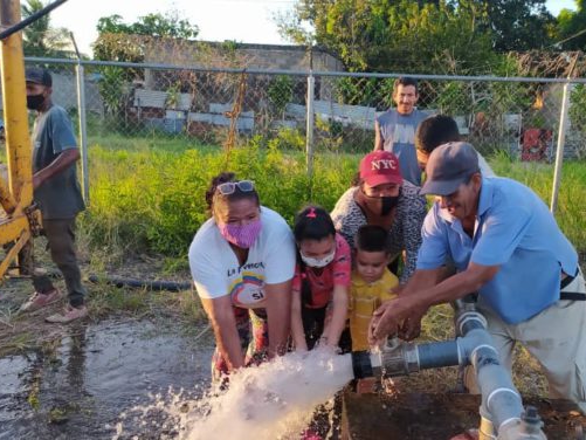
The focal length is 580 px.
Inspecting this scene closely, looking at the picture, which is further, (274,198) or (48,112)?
(274,198)

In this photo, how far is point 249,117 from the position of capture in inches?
260

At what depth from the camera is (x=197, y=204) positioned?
572cm

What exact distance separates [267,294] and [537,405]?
4.07 feet

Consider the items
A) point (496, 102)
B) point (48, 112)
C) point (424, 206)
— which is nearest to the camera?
point (424, 206)

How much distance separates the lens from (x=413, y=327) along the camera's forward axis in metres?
2.63

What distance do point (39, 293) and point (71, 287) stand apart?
1.45ft

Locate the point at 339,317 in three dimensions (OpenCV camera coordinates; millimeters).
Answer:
(228, 474, 2807)

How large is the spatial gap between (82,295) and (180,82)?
350 cm

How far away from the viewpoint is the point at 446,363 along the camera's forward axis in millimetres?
1837

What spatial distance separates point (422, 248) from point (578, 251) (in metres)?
4.10

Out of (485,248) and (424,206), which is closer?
(485,248)

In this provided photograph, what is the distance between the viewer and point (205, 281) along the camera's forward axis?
261 centimetres

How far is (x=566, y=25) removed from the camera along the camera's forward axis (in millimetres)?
29002

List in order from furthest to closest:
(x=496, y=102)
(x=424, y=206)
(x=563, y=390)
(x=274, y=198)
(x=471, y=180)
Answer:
(x=496, y=102) > (x=274, y=198) > (x=424, y=206) > (x=563, y=390) > (x=471, y=180)

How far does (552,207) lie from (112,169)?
4.95m

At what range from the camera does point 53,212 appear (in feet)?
14.3

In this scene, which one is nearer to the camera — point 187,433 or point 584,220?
point 187,433

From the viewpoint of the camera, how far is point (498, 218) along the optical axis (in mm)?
2113

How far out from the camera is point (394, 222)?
9.91 ft

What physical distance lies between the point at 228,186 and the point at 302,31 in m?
18.3

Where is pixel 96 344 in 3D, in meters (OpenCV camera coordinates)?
(-1.37, 0.88, 4.19)

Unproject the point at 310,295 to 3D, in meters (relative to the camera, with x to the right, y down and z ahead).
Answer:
(0.09, 0.38, 2.94)
